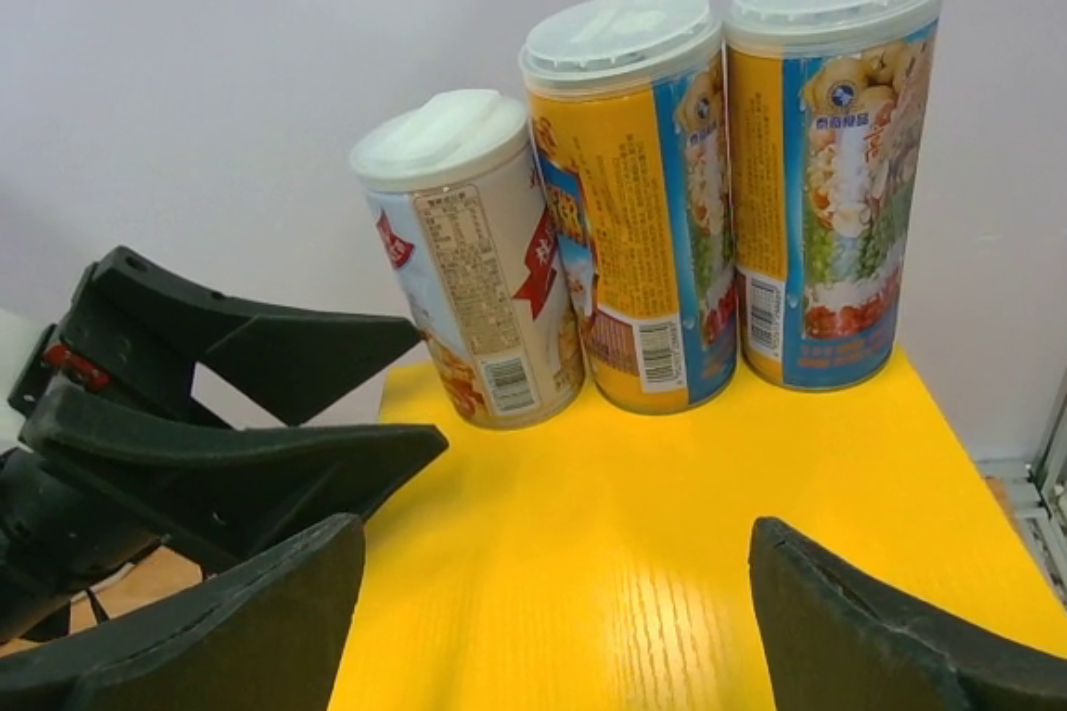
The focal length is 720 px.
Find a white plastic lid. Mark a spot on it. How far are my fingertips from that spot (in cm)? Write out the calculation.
Where the fingertips would meet: at (553, 535), depth ≈ 14.9 cm
White plastic lid: at (600, 45), depth ≈ 22.2 cm
Forward = object depth - fingertip depth = 22.2 - 14.9 = 7.3 cm
Right of the fingertips ≈ 1.1 cm
Down from the fingertips ≈ -14.2 cm
Total distance = sqrt(forward^2 + right^2 + down^2) = sqrt(7.3^2 + 1.1^2 + (-14.2)^2) = 16.0 cm
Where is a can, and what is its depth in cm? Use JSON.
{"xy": [448, 175], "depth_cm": 24.1}
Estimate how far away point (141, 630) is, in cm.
8.8
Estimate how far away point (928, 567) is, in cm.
23.5
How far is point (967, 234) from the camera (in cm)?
54.3
